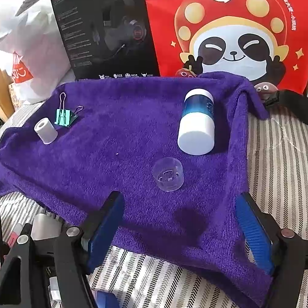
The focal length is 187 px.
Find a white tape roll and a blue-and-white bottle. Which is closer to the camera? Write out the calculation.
White tape roll: pixel (46, 131), depth: about 22.6 cm
Blue-and-white bottle: pixel (197, 127), depth: about 17.0 cm
Compare the depths: 17.0 < 22.6
Answer: blue-and-white bottle
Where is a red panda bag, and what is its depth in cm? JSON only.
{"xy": [232, 14], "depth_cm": 17.8}
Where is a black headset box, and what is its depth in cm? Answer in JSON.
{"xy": [106, 36], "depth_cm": 26.1}
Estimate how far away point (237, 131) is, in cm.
17.1
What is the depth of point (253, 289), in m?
0.082
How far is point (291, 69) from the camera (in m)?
0.203
